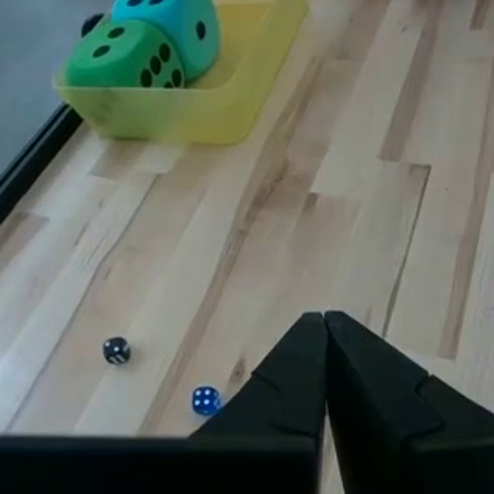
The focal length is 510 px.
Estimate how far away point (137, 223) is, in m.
0.422
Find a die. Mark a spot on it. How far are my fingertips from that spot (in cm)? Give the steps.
Where the fingertips would meet: pixel (325, 329), depth ≈ 11.0 cm
Die: pixel (123, 56), depth ≈ 43.1 cm
Ahead = object depth - fingertip depth = 43.1 - 11.0 = 32.1 cm
Right of the fingertips ≈ -14.3 cm
Down from the fingertips ≈ -17.7 cm
Straight-line distance = √(ahead² + right² + down²) = √(32.1² + (-14.3)² + (-17.7)²) = 39.3 cm
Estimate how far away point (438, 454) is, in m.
0.052
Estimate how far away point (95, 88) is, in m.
0.440
